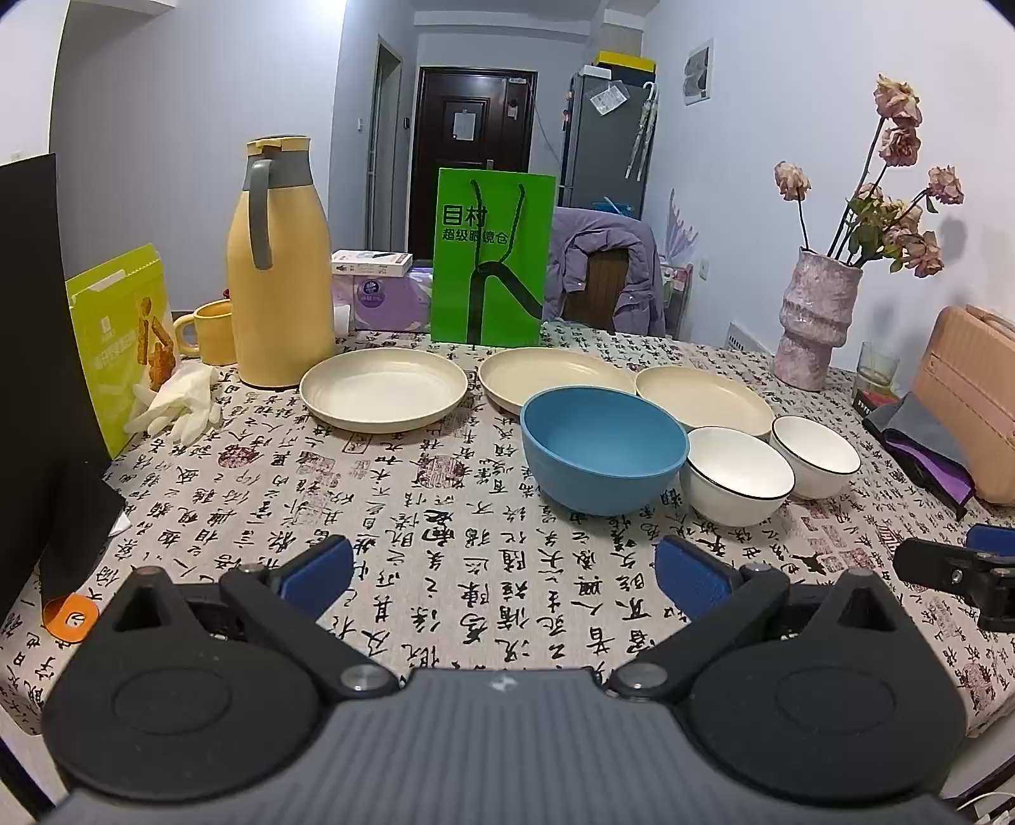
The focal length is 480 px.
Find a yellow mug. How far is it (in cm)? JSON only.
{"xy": [213, 322], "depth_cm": 56.6}
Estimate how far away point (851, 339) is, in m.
0.961
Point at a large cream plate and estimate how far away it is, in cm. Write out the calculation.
Location: (389, 388)
Endpoints: (300, 390), (466, 390)
Size in the image = 466 - 300 = 166 px
True size: about 19.5 cm
Distance = focal length * true size / size in the image = 480 * 19.5 / 166 = 56.4 cm
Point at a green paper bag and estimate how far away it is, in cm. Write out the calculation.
Location: (491, 304)
Endpoints: (434, 254), (546, 262)
Size in the image = sqrt((546 - 434)^2 + (262 - 254)^2) = 112 px
True size: about 16.6 cm
Distance = focal length * true size / size in the image = 480 * 16.6 / 112 = 71.1 cm
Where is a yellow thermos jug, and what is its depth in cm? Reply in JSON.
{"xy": [280, 247], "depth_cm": 46.9}
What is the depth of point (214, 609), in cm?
7.7
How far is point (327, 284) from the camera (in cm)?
55.1
